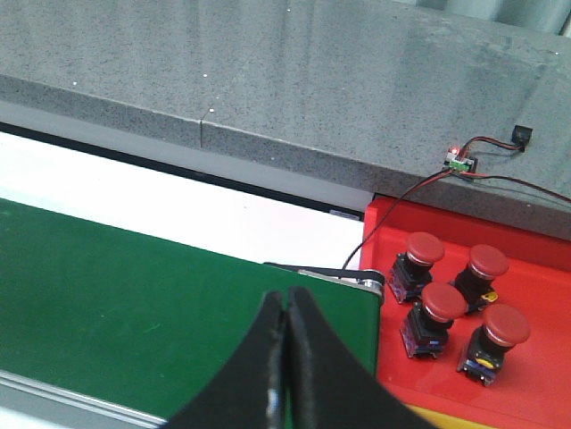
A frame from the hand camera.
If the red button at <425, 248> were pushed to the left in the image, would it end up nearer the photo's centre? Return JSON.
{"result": "yes"}
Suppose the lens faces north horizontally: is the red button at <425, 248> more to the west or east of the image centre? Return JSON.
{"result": "east"}
